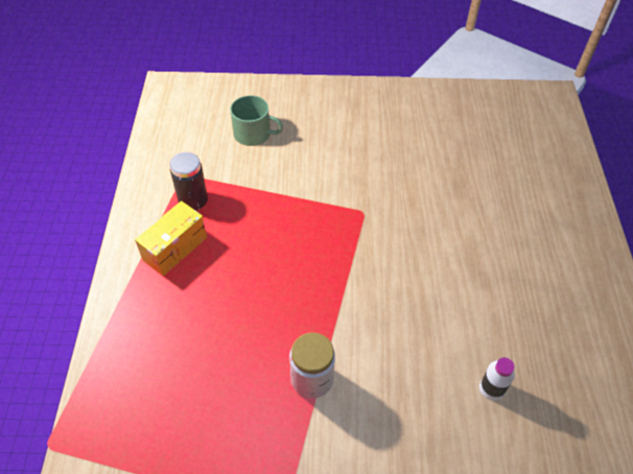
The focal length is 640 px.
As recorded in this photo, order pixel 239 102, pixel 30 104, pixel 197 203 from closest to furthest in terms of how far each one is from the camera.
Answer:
pixel 197 203
pixel 239 102
pixel 30 104

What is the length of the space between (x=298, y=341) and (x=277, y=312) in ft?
0.56

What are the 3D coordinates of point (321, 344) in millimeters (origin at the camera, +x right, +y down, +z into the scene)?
(8, 180, 1073)

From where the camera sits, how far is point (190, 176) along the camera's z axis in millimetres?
1299

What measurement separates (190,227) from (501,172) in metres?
0.71

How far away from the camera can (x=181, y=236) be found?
1259mm

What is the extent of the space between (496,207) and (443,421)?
513 mm

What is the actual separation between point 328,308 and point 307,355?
0.646ft

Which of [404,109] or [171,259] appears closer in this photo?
[171,259]

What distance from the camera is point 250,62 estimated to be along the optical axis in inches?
106.26

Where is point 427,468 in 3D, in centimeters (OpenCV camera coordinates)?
(18.6, 38.7, 106.6)

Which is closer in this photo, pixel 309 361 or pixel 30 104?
pixel 309 361

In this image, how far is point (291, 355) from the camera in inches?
41.80

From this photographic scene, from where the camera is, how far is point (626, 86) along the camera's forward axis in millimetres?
2639

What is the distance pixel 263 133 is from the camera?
148.7cm

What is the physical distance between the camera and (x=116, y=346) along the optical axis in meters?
1.19

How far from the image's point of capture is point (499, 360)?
3.541ft
